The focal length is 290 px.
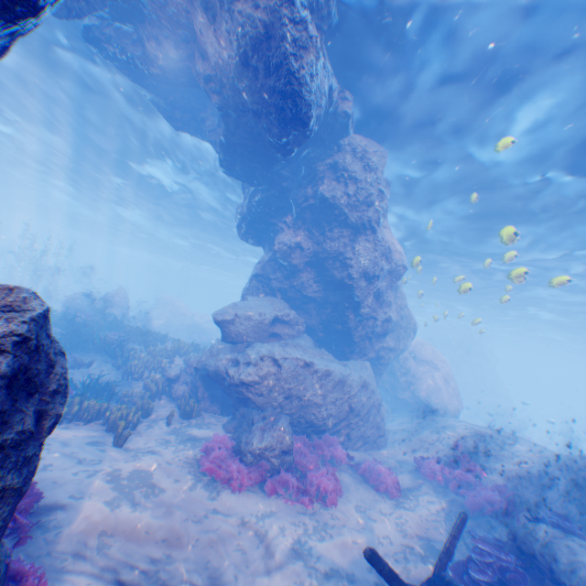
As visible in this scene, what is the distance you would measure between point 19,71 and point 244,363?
17.4 meters

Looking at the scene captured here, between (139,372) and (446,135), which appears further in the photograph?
(139,372)

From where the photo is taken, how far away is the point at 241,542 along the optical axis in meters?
6.14

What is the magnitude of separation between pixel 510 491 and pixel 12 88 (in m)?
27.9

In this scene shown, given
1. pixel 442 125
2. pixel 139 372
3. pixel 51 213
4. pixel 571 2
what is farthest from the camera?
pixel 51 213

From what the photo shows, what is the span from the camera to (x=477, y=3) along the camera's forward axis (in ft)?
23.4

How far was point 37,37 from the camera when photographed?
37.8 feet

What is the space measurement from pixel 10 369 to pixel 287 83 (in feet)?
24.8

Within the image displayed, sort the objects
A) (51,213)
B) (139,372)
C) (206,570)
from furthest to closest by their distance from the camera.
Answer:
(51,213)
(139,372)
(206,570)

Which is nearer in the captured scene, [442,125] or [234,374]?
[234,374]

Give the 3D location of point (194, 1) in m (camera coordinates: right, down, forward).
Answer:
(-2.32, -6.89, 6.92)

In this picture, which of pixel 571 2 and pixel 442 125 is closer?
pixel 571 2

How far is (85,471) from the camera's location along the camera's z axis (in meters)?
6.41

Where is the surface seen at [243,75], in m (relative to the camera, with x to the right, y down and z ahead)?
(-1.27, -5.55, 7.48)

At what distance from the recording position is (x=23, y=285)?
27062 mm

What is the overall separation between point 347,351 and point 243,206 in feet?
28.0

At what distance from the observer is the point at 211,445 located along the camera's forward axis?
27.8 feet

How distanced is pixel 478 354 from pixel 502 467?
37.5m

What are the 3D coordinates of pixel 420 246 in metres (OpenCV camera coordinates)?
(9.42, -3.41, 21.61)

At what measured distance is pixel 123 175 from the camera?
2233 cm

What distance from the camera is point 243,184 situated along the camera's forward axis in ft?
45.3

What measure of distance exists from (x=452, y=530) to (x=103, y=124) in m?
22.1

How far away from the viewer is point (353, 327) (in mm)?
13180
